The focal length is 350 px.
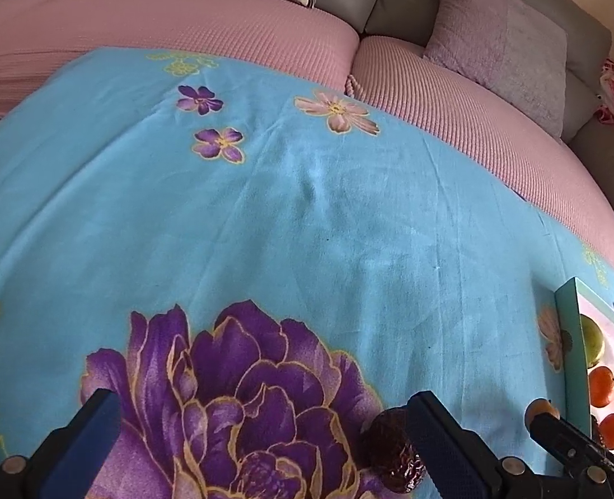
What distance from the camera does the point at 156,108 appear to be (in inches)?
9.78

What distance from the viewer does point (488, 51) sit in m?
0.60

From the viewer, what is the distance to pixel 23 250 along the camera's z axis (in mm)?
143

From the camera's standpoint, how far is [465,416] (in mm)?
180

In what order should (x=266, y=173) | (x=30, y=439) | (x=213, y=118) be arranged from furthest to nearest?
1. (x=213, y=118)
2. (x=266, y=173)
3. (x=30, y=439)

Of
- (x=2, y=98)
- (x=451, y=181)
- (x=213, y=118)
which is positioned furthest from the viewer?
(x=2, y=98)

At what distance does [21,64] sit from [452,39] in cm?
84.2

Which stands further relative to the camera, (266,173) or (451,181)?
(451,181)

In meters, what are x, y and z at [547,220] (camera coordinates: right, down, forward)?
(0.329, -0.049, 0.384)

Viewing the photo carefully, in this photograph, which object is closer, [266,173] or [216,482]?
[216,482]

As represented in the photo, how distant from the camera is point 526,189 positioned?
446 millimetres

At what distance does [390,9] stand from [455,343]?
2.937ft

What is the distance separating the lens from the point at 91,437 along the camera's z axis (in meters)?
0.07

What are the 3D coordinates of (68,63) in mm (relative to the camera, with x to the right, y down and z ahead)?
(-264, -231, 286)

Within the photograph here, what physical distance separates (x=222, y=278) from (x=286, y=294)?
0.120 feet

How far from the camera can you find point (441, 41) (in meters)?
0.62

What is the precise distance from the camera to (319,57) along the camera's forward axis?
1.540 feet

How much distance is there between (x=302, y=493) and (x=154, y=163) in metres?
0.22

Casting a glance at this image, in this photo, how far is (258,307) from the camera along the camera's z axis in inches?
7.05

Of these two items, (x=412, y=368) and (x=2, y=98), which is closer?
(x=412, y=368)

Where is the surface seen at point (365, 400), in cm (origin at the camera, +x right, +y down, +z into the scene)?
(3.3, 7.9, 16.8)

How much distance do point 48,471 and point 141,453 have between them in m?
0.08

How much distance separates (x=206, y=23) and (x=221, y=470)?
0.55 m
